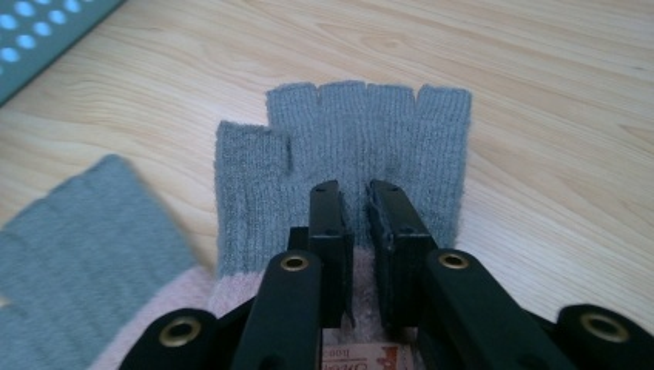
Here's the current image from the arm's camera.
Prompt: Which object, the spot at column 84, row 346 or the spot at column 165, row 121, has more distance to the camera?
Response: the spot at column 165, row 121

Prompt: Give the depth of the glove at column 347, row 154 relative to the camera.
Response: 14.2 cm

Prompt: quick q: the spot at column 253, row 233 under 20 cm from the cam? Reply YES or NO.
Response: YES

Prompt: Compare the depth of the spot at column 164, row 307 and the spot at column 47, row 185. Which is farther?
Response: the spot at column 47, row 185

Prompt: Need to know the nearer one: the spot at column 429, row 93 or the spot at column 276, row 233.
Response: the spot at column 276, row 233

